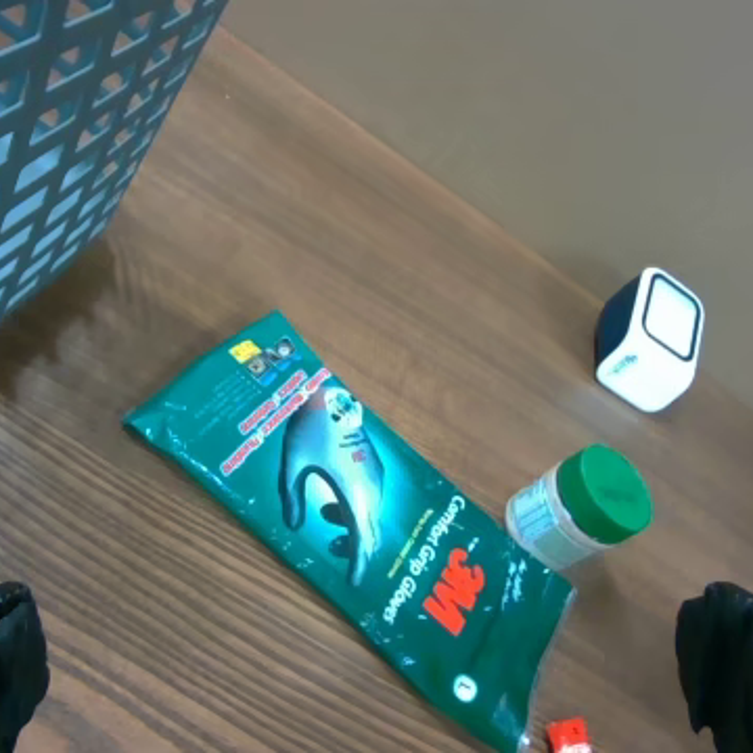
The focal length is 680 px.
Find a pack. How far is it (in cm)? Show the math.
Pixel: (260, 421)
Edge pixels: (195, 363), (536, 672)
Size in pixels = √((536 - 195)² + (672 - 363)²) = 460 px
Physical size ≈ 28.8 cm
Distance from the camera = focal length × physical size / size in pixels = 680 × 28.8 / 460 = 42.6 cm
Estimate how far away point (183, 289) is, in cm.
46.9
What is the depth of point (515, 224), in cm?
76.7
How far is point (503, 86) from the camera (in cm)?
67.4
